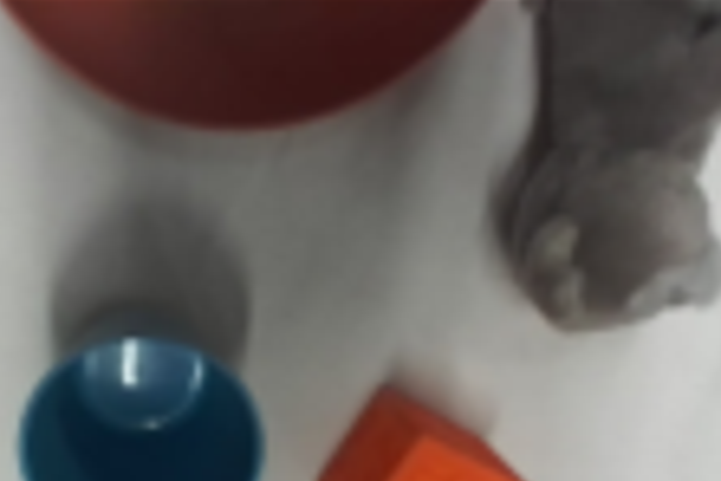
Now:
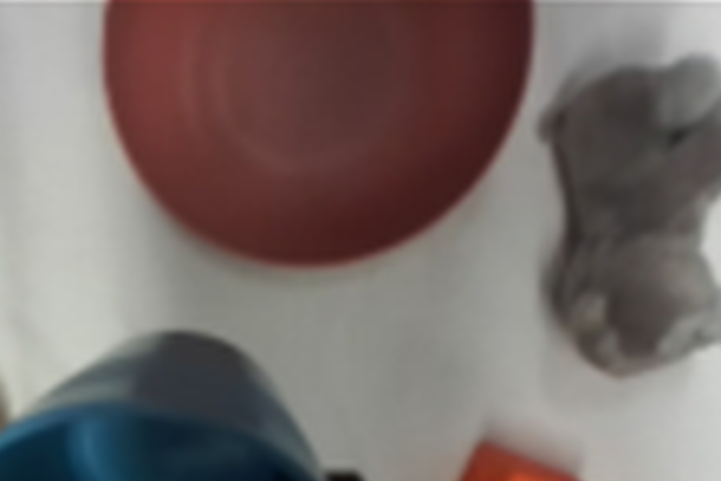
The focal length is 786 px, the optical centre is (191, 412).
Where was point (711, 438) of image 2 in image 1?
[641, 413]
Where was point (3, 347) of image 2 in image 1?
out of view
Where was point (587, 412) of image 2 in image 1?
[513, 366]
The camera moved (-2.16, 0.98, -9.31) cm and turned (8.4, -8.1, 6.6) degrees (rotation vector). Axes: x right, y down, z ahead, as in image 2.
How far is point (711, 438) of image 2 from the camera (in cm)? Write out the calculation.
Same point in image 1: (641, 413)
Lens distortion: small
With the camera's turn undone = (641, 413) rotated by (-8.4, 8.1, -6.6) degrees = (810, 470)
Shift in x = 810 - 711 = 99 px
Pixels from centre = 810 - 191 = 619 px
Depth = (focal length * move right - pixels from centre * move ahead) / shift = (786 * (-2.16) - 619 * (-9.31)) / 99 = (-1697.76 - (-5762.89)) / 99 = 4065.13 / 99 = 41.1 cm
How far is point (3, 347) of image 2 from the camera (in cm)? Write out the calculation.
Same point in image 1: out of view, so can't triangulate
Depth ≈ 42.4 cm
